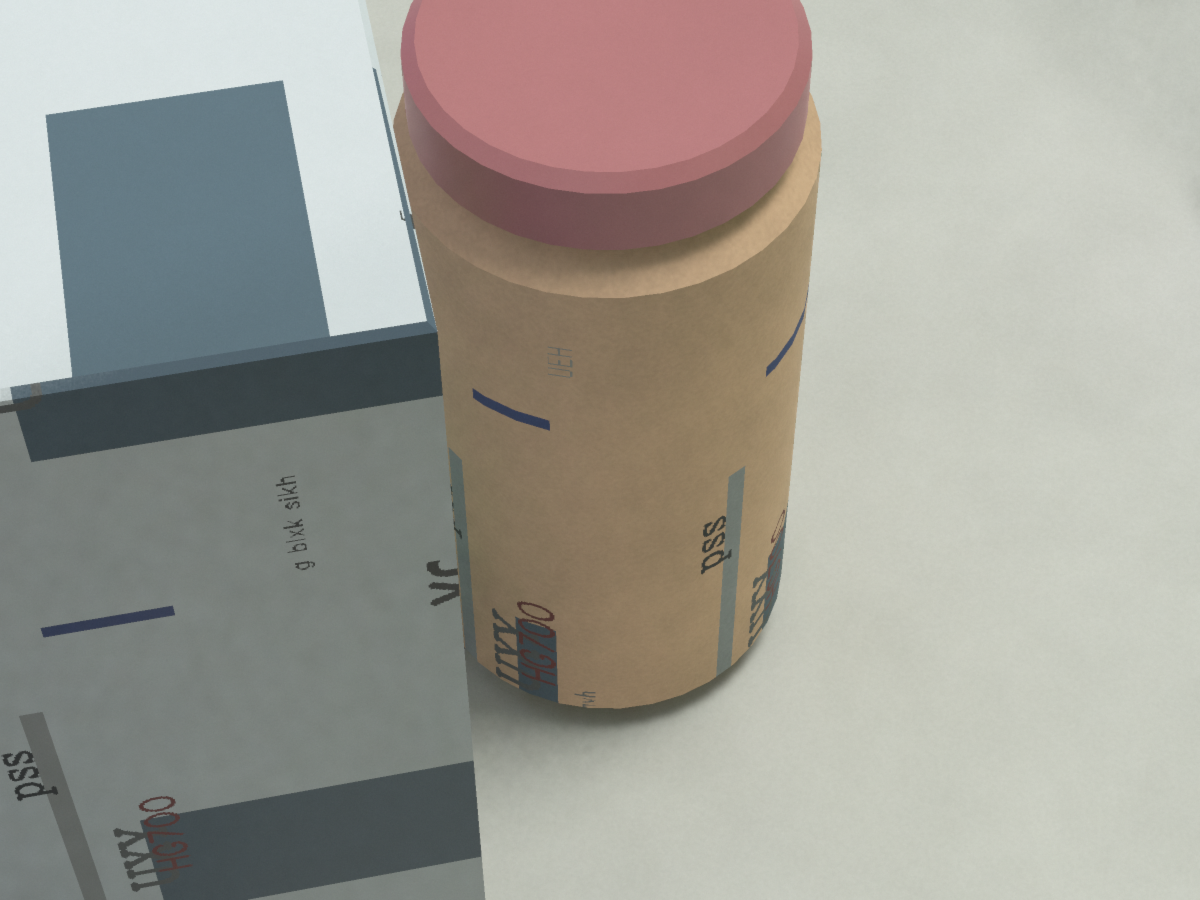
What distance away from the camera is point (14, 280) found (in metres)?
0.230

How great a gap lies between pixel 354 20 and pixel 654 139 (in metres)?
0.089

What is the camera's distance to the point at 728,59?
1.124 ft

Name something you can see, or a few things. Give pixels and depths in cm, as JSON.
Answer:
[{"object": "jar", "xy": [614, 323], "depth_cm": 34.8}]

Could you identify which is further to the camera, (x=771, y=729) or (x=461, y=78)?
(x=771, y=729)

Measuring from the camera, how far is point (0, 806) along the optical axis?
0.900ft

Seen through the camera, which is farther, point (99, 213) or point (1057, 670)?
point (1057, 670)

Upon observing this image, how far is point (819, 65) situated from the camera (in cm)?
53.0

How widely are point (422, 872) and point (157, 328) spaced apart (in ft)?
0.335

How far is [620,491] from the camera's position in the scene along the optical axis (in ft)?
1.243

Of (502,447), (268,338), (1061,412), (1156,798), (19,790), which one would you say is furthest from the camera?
(1061,412)

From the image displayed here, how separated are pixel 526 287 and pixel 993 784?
0.136 meters

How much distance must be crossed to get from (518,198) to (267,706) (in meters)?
0.092

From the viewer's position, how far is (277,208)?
0.235 metres

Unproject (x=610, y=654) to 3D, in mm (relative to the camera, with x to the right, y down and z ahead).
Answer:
(2, 34, 415)

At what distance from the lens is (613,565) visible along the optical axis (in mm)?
394

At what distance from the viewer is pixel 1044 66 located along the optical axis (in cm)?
53.0

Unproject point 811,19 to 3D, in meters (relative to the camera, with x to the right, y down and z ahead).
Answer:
(0.045, -0.092, 0.538)
